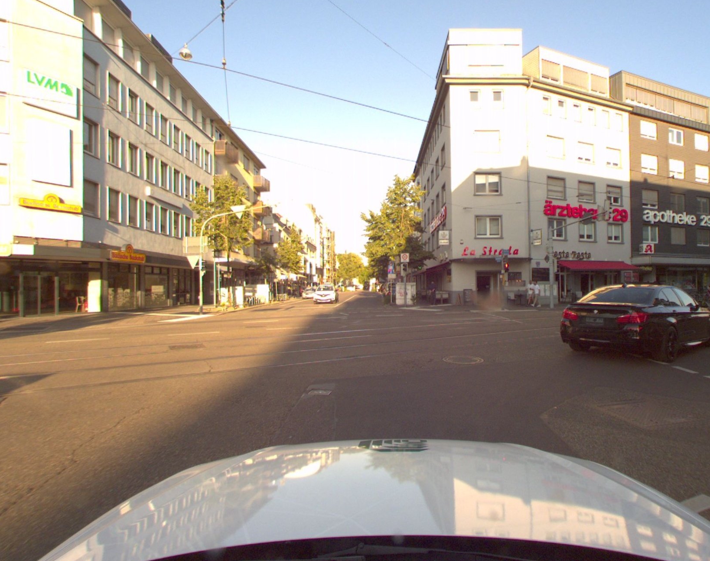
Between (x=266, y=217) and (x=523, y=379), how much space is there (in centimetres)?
4898

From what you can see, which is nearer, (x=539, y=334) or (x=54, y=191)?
(x=539, y=334)

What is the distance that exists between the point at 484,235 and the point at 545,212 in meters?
4.71

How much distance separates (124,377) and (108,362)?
1.83 metres

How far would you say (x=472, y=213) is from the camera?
29.6m

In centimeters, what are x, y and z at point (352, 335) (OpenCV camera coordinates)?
(-1, 158, 1231)

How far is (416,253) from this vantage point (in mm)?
32730

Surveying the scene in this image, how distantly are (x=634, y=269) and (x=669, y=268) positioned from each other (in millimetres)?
7336

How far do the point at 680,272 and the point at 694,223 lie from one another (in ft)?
15.3

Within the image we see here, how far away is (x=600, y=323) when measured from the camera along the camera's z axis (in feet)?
24.0

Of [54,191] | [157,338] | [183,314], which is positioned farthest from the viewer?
[183,314]

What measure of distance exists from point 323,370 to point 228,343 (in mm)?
4737

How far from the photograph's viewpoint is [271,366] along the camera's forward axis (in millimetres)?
7827

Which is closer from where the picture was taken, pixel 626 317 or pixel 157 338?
pixel 626 317

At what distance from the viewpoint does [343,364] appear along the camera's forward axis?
25.3 ft

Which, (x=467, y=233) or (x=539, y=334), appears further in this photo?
(x=467, y=233)

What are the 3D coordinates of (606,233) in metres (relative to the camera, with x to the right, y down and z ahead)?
(20.34, -3.71, 32.28)

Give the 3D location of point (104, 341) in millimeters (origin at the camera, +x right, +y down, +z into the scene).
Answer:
(-6889, 1682, 12312)

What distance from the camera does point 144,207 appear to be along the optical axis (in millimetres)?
26957

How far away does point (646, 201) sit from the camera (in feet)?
112

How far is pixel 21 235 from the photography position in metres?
19.4

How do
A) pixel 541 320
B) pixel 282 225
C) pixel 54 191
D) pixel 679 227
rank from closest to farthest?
pixel 541 320, pixel 54 191, pixel 679 227, pixel 282 225

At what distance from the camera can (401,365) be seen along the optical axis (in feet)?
24.7
